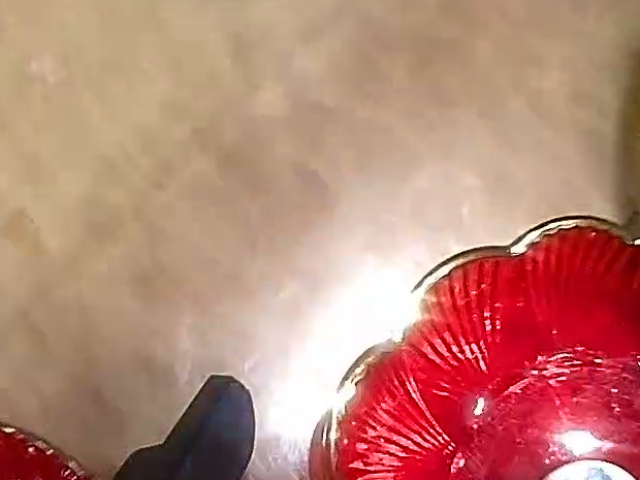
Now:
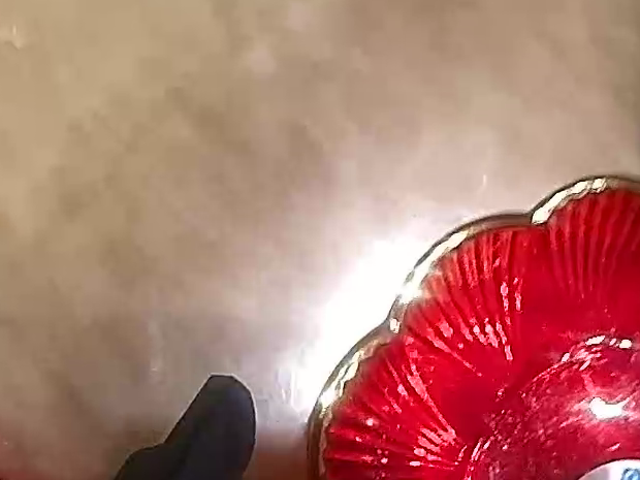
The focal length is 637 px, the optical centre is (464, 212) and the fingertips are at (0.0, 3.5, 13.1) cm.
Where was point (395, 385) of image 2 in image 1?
[395, 392]
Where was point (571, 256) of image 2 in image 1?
[544, 284]
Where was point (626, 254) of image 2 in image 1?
[591, 283]
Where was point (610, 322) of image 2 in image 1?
[578, 342]
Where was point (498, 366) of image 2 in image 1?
[479, 379]
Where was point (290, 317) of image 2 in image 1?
[299, 334]
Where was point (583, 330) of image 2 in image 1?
[554, 349]
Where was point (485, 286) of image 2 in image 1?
[471, 309]
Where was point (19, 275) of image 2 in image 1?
[49, 292]
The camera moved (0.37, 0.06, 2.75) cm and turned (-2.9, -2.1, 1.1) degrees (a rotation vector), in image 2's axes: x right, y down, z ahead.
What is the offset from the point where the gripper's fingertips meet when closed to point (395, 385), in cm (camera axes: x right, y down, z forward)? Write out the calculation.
Same point in image 1: (395, 392)
Lens distortion: small
Without the rotation = (395, 392) rotated by (2.9, 2.1, -1.1) degrees = (422, 358)
Disparity in x = 422 - 395 = 27 px
Pixels from centre = 422 - 464 = -42 px
Depth = (focal length × move right - pixels from centre × move ahead) / disparity = (637 × 0.37 - (-42) × 2.75) / 27 = (235.69 - (-115.5)) / 27 = 351.19 / 27 = 13.0 cm
Right of the camera = (x - centre x) × depth / focal length = (395 - 464) × 13.0 / 637 = -1.4 cm
Down from the camera = (y - centre y) × depth / focal length = (385 - 212) × 13.0 / 637 = 3.5 cm
From the fingertips = (right, down, depth) - fingertips = (-1.4, 3.5, 13.0) - (0.0, 3.5, 13.1) = (-1.4, 0.0, -0.1) cm
Between the fingers? yes
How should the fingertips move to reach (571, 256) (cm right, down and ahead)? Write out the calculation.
Same point in image 1: (544, 284)
Lens distortion: small
Without the rotation = (544, 284) rotated by (2.9, 2.1, -1.1) degrees = (568, 250)
Disparity in y = 250 - 256 = -6 px, too small to triangulate
Estimated depth ≈ 14.5 cm
Right of the camera = (x - centre x) × depth / focal length = (571 - 464) × 14.5 / 637 = 2.4 cm
Down from the camera = (y - centre y) × depth / focal length = (256 - 212) × 14.5 / 637 = 1.0 cm
From the fingertips = (right, down, depth) - fingertips = (2.4, 1.0, 14.5) - (0.0, 3.5, 13.1) = (2.4, -2.5, 1.4) cm
Between the fingers? no
